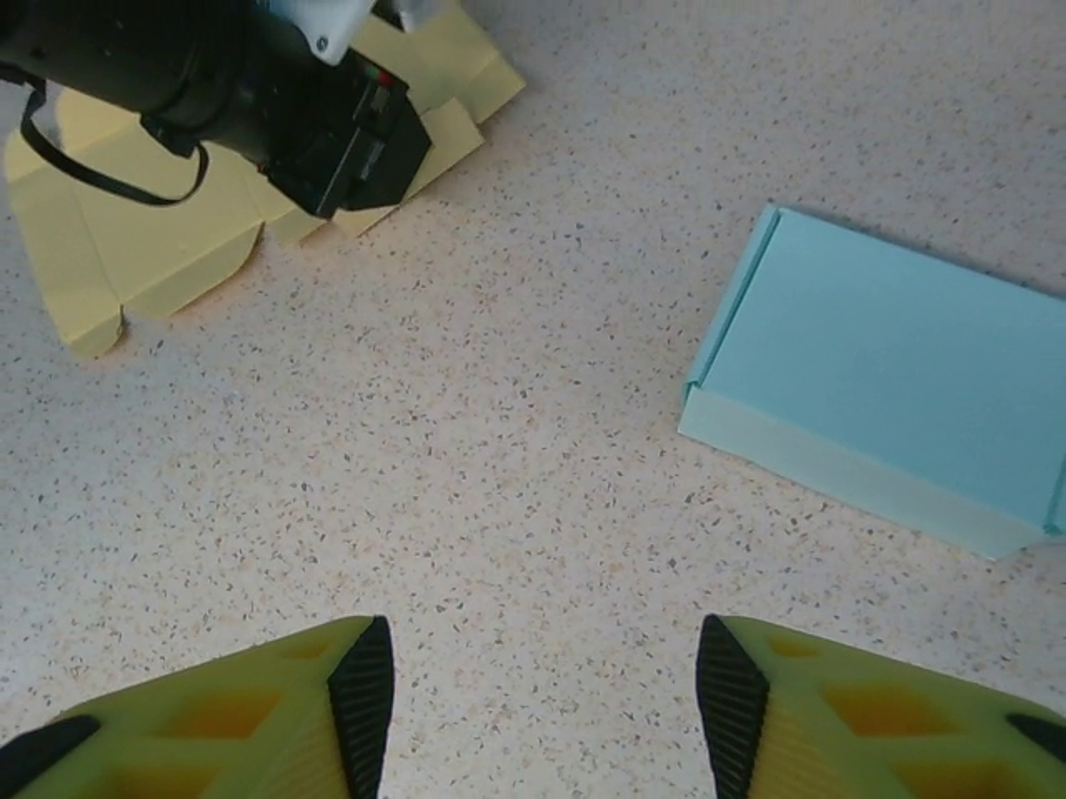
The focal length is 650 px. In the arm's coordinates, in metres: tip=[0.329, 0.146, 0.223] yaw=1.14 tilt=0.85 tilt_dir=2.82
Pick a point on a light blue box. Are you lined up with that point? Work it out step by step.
Light blue box: pixel (886, 375)
Spot straight below the gripper: (603, 664)
Gap right in the image ≈ 0.126 m
Gap up in the image ≈ 0.112 m
Image right, in the arm's axes = (cos(yaw), sin(yaw)) = (cos(1.14), sin(1.14)) = (0.418, 0.909)
Image up, in the arm's axes = (-sin(yaw), cos(yaw)) = (-0.909, 0.418)
Move = gap right × image right + gap up × image up = 0.126 × (0.418, 0.909) + 0.112 × (-0.909, 0.418) = (-0.049, 0.161) m
Goal = tip + move = (0.329, 0.146) + (-0.049, 0.161) = (0.280, 0.307) m
Length of the move = √((-0.049)² + 0.161²) = 0.168 m
Lined up (within 0.02 m)? 0.168 ≥ 0.02, so no
